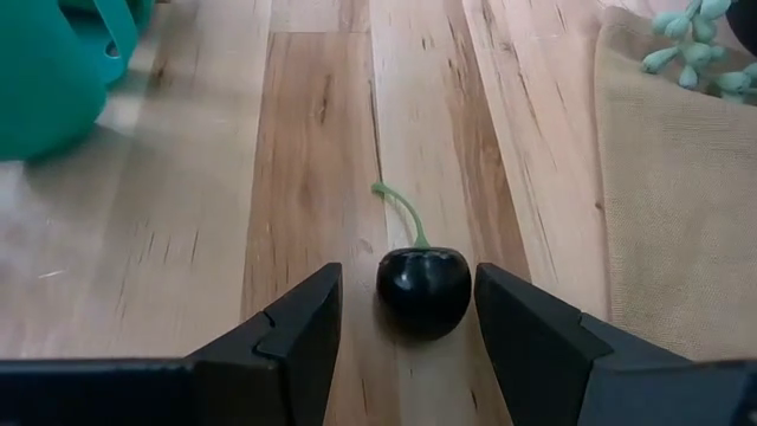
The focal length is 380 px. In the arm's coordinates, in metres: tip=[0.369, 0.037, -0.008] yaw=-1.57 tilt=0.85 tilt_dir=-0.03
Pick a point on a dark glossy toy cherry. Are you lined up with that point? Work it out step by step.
Dark glossy toy cherry: at (422, 290)
Where the gripper would land if lowered straight down: (416, 283)
Error right in the picture ≈ 0.000 m
Error up in the picture ≈ -0.005 m
Picture right, in the arm's axes = (cos(yaw), sin(yaw)) = (cos(-1.57), sin(-1.57)) = (0.001, -1.000)
Picture up, in the arm's axes = (-sin(yaw), cos(yaw)) = (1.000, 0.001)
Move = error right × picture right + error up × picture up = 0.000 × (0.001, -1.000) + (-0.005) × (1.000, 0.001) = (-0.005, 0.000) m
Goal = tip + move = (0.369, 0.037) + (-0.005, 0.000) = (0.364, 0.037) m
Length of the move = √((-0.005)² + 0.000²) = 0.005 m
Lined up (within 0.02 m)? 0.005 < 0.02, so yes
